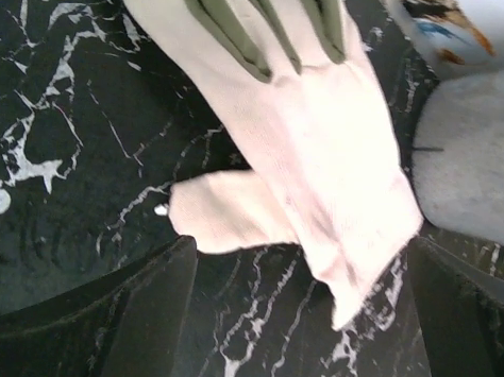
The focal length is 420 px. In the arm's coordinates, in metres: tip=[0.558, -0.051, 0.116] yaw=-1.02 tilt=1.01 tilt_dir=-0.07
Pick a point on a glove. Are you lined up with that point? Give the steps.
Glove: at (291, 137)
Going straight down, the gripper lands at: (181, 215)
Gap right in the picture ≈ 0.063 m
Gap up in the picture ≈ 0.041 m
Picture right, in the arm's axes = (cos(yaw), sin(yaw)) = (cos(-1.02), sin(-1.02)) = (0.523, -0.852)
Picture up, in the arm's axes = (-sin(yaw), cos(yaw)) = (0.852, 0.523)
Move = gap right * picture right + gap up * picture up = 0.063 * (0.523, -0.852) + 0.041 * (0.852, 0.523) = (0.068, -0.032) m
New position = tip + move = (0.558, -0.051) + (0.068, -0.032) = (0.626, -0.083) m
Length of the move = sqrt(0.068^2 + (-0.032)^2) = 0.075 m
Lined up (within 0.02 m)? 0.075 >= 0.02, so no
